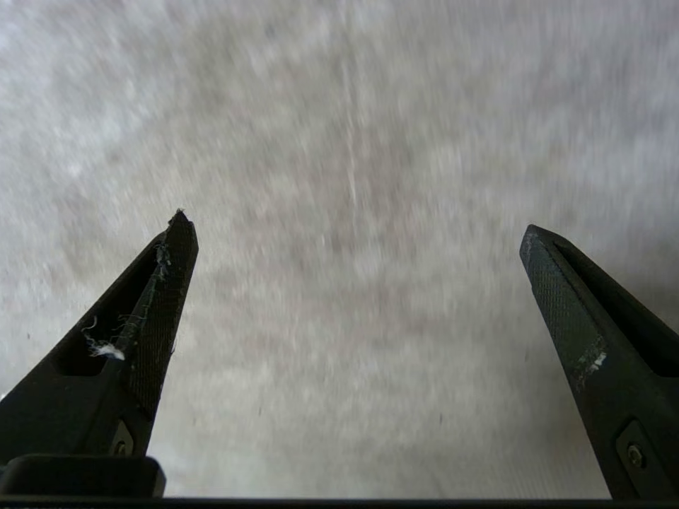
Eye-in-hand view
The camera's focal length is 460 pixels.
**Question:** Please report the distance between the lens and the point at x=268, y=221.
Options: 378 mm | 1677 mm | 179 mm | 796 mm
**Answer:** 378 mm

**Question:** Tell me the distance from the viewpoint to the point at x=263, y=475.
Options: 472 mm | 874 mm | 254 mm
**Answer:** 472 mm

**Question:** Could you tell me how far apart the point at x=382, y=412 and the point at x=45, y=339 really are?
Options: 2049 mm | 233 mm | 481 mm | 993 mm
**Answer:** 481 mm

